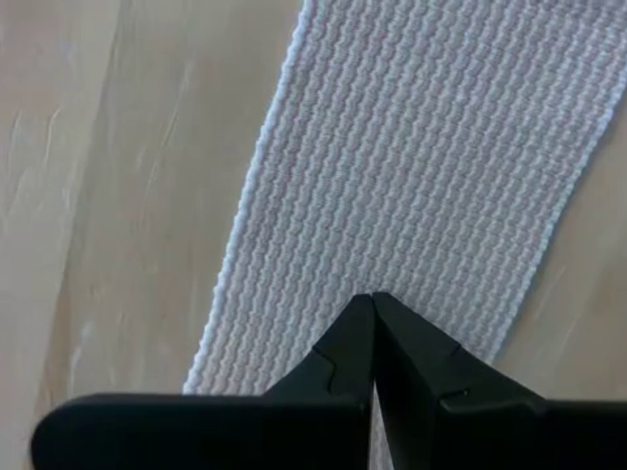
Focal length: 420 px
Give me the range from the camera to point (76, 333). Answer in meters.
0.114 m
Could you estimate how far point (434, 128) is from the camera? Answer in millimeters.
95 mm
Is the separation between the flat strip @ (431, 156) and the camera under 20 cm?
yes
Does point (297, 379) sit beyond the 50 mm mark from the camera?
yes
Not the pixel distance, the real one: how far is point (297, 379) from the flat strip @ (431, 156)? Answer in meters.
0.060 m
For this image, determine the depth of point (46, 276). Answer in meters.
0.111 m
